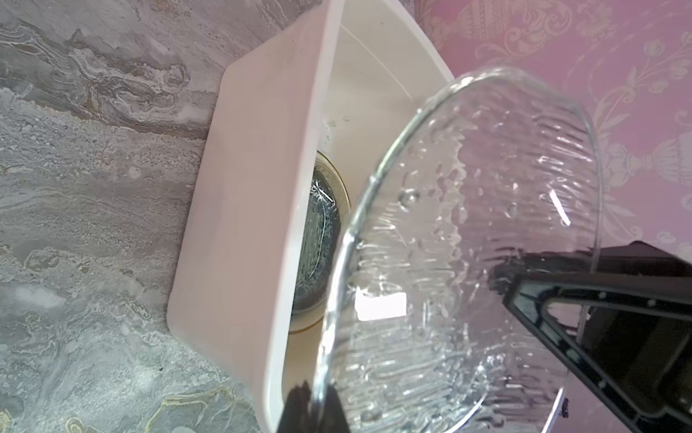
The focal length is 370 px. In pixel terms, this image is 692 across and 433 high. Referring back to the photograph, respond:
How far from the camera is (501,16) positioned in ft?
2.280

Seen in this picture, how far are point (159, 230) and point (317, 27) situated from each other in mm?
221

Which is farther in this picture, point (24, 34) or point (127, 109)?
point (127, 109)

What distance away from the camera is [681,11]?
1.830 feet

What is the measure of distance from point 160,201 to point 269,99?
0.142 meters

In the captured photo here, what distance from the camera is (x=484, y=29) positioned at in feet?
2.344

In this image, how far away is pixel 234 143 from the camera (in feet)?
1.035

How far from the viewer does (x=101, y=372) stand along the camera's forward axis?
0.299 metres

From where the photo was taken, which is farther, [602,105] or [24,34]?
[602,105]

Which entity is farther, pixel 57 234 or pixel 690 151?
pixel 690 151

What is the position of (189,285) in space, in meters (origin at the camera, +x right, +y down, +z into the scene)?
(-0.136, 0.055, 0.312)

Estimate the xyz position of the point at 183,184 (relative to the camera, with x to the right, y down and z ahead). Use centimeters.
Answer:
(-16.1, -3.0, 35.3)

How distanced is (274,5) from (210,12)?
3.87 inches

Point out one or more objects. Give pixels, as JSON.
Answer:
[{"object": "plate", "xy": [466, 297]}]

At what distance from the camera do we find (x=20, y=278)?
0.837 feet

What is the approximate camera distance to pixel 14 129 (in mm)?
249

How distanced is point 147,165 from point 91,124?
2.13 inches

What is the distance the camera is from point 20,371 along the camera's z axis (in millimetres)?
257
